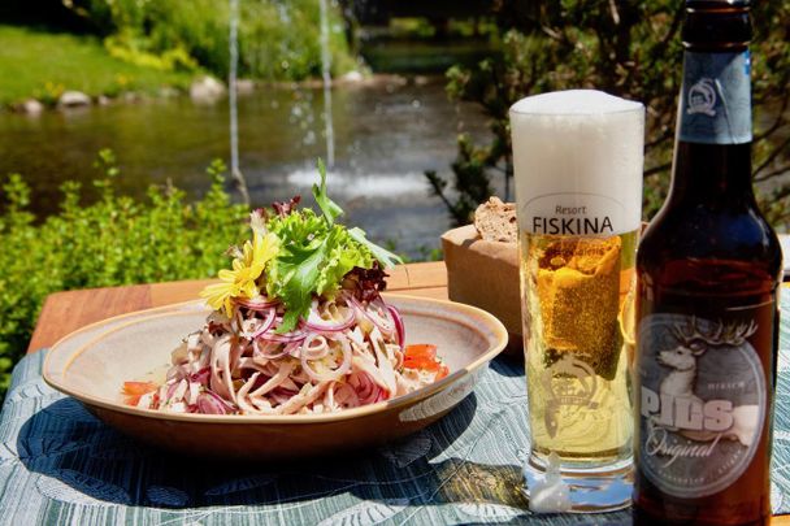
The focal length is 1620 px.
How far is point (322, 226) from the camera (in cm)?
86.0
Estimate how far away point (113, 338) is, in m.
0.949
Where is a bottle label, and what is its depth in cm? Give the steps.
Pixel: (698, 399)
Opposite edges: (690, 498), (706, 321)
Size in the image = sqrt((706 - 690)**2 + (498 - 321)**2) = 178 px
Physical size ~ 7.8 cm
Depth = focal length * physical size / size in the image = 1620 * 7.8 / 178 = 71.0 cm
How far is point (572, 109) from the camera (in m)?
0.764
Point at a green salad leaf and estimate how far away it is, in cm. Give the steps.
Pixel: (316, 255)
Opposite edges: (278, 331), (342, 209)
Size in the image = sqrt((342 - 278)**2 + (331 - 209)**2) = 138 px
Physical size ~ 7.2 cm
Depth = focal length * physical size / size in the image = 1620 * 7.2 / 138 = 84.5 cm
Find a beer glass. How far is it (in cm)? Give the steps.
Pixel: (580, 292)
Opposite edges: (576, 90), (580, 511)
Size in the image = sqrt((580 - 576)**2 + (511 - 90)**2) = 421 px
Physical size ~ 20.3 cm
Depth = focal length * physical size / size in the image = 1620 * 20.3 / 421 = 78.1 cm
